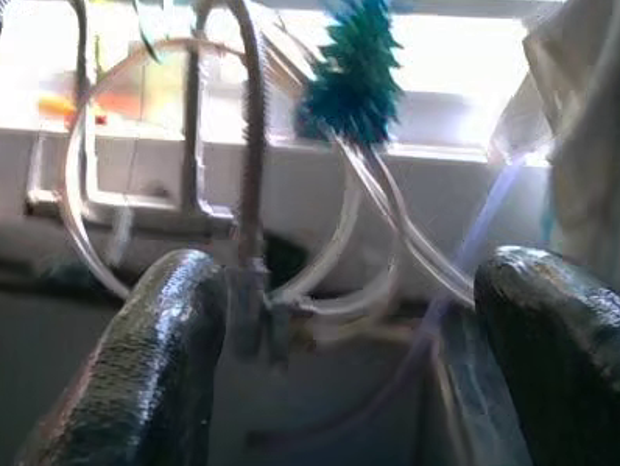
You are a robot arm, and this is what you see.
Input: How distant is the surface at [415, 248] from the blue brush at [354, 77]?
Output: 0.150 m
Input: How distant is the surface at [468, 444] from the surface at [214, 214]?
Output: 0.270 m
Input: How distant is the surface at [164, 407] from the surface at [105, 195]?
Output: 0.483 m
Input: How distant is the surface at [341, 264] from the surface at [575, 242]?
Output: 0.194 m
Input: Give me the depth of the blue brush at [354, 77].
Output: 0.343 m
